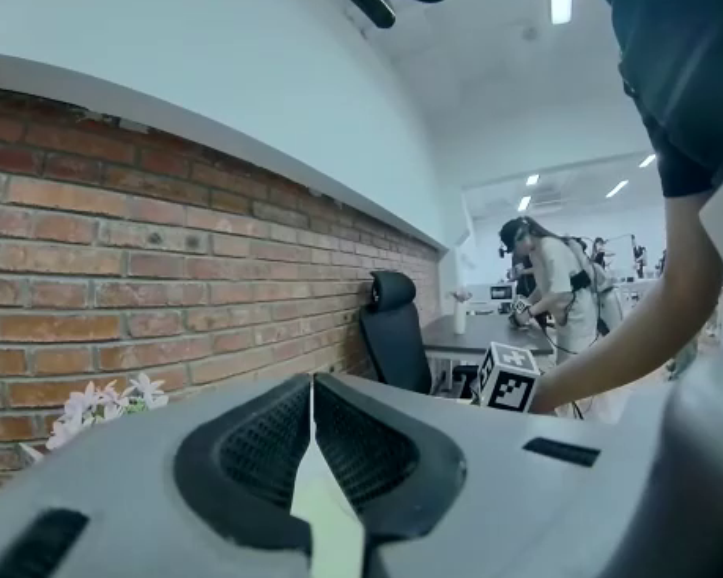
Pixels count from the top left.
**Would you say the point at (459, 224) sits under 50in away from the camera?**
No.

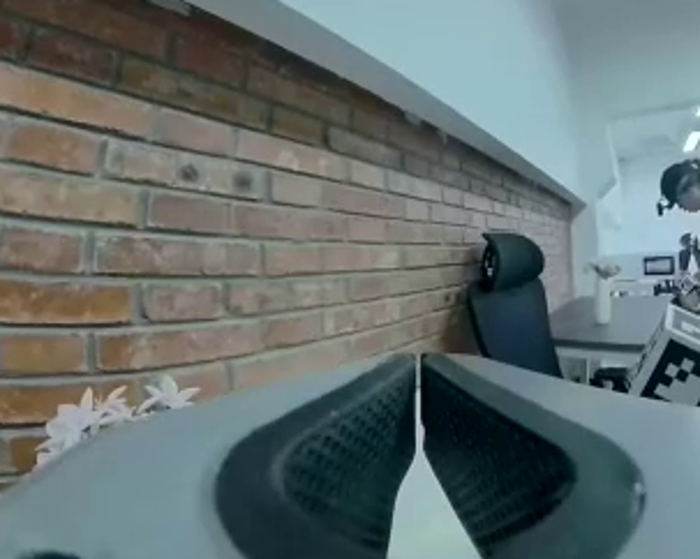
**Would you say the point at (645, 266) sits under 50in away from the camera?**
No.

